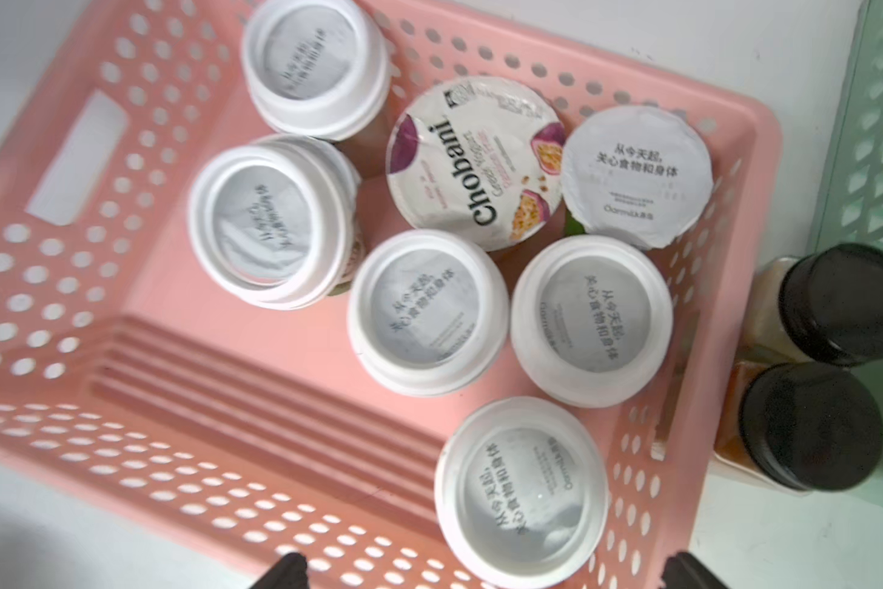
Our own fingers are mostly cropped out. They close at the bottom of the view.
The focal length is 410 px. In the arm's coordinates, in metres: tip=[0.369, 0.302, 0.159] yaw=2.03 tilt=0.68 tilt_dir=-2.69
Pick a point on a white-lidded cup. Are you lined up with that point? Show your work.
White-lidded cup: pixel (520, 493)
Where the gripper would land, going straight down: (484, 518)
Gap right in the image ≈ 0.014 m
Gap up in the image ≈ 0.009 m
Image right, in the arm's axes = (cos(yaw), sin(yaw)) = (cos(2.03), sin(2.03)) = (-0.443, 0.896)
Image up, in the arm's axes = (-sin(yaw), cos(yaw)) = (-0.896, -0.443)
Move = gap right × image right + gap up × image up = 0.014 × (-0.443, 0.896) + 0.009 × (-0.896, -0.443) = (-0.014, 0.009) m
Target = tip + move = (0.369, 0.302) + (-0.014, 0.009) = (0.355, 0.311) m
Length of the move = √((-0.014)² + 0.009²) = 0.017 m
Lined up (within 0.02 m)? 0.017 < 0.02, so yes
